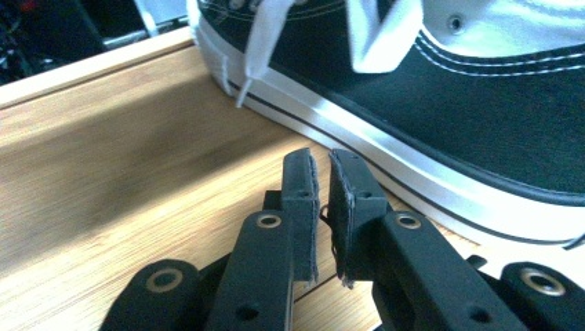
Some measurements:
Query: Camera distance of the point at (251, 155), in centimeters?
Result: 14.8 centimeters
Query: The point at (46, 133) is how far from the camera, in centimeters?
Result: 16.2 centimeters
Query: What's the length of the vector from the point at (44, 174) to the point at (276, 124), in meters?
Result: 0.117 meters
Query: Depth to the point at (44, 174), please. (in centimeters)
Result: 14.5 centimeters
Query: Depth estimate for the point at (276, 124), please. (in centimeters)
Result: 16.0 centimeters
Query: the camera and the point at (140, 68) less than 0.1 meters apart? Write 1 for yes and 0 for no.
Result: 0
